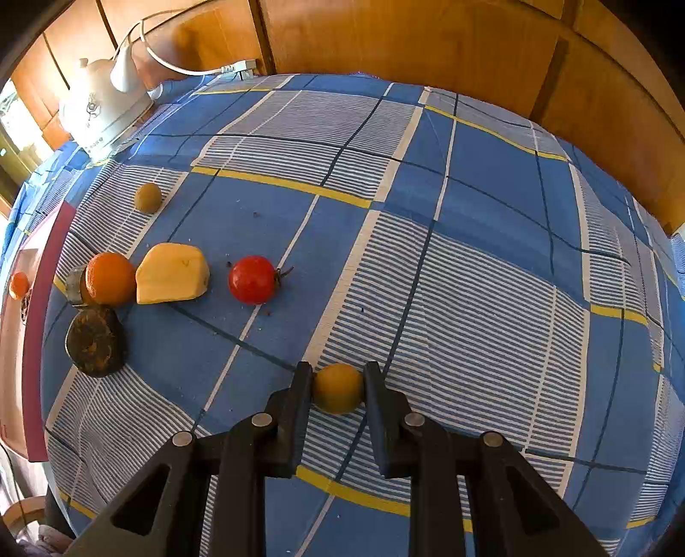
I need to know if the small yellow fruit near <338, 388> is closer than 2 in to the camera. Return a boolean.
False
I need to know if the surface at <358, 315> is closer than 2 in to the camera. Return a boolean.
False
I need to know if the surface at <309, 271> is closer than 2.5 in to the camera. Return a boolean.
False
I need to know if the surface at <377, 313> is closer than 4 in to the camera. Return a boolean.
False
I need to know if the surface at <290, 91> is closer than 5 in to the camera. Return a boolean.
False
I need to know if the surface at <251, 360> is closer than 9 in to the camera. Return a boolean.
True
